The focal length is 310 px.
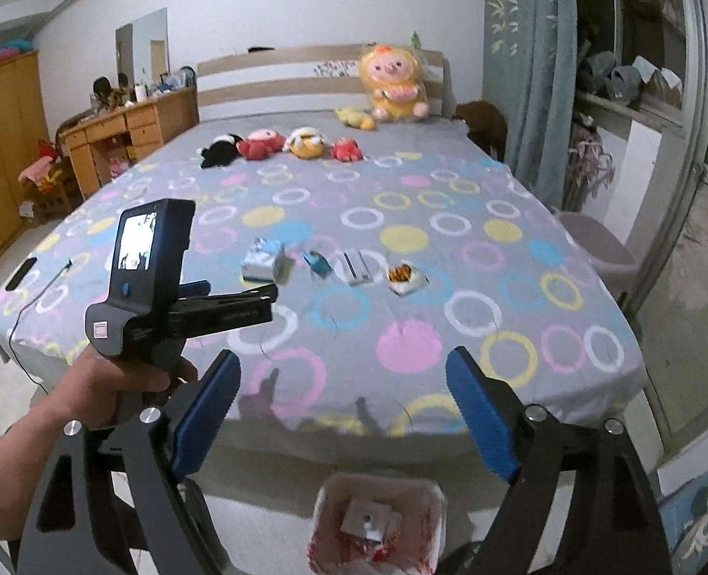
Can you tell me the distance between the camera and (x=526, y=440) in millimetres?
71

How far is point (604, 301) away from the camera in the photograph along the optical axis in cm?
49.1

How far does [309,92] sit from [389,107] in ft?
2.031

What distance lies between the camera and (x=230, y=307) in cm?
21.1

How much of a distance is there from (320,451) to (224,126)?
1.954m

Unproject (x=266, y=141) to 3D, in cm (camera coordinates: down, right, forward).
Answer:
(-58.5, -35.0, 109.4)

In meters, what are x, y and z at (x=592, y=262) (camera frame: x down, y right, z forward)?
(-0.053, 0.606, 0.599)

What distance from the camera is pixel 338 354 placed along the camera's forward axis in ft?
1.398

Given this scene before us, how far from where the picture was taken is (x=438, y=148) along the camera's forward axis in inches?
47.98

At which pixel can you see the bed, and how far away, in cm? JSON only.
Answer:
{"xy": [520, 302], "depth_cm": 50.5}

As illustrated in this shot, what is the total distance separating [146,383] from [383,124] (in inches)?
68.10

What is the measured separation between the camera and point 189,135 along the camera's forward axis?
5.191ft

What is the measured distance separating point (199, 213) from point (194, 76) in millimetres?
1829

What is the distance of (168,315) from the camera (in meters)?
0.178

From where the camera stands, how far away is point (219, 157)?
3.542ft

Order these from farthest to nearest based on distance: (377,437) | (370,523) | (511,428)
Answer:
(370,523) > (377,437) > (511,428)

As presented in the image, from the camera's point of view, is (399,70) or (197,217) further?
(399,70)

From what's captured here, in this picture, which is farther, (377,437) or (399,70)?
(399,70)

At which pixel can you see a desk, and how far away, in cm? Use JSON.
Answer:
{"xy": [118, 138], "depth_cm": 164.8}
